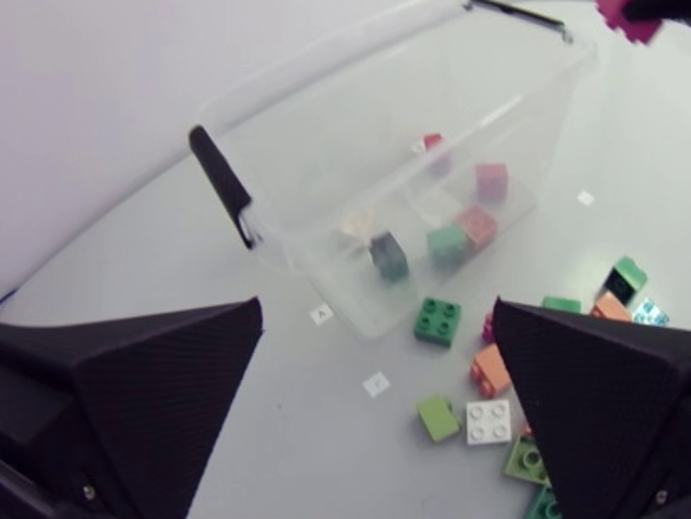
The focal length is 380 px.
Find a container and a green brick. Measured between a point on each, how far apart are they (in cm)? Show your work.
Container: pixel (363, 144), depth ≈ 37.8 cm
Green brick: pixel (437, 315), depth ≈ 29.4 cm
Difference in the image plane ≈ 16.3 cm
Depth difference = 37.8 − 29.4 = 8.4 cm
Distance = √(difference in the image plane² + depth difference²) = √(16.3² + 8.4²) = 18.3 cm
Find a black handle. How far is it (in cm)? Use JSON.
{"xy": [226, 183], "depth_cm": 19.2}
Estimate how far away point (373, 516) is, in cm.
21.2
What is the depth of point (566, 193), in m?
0.37
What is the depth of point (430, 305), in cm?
30.2
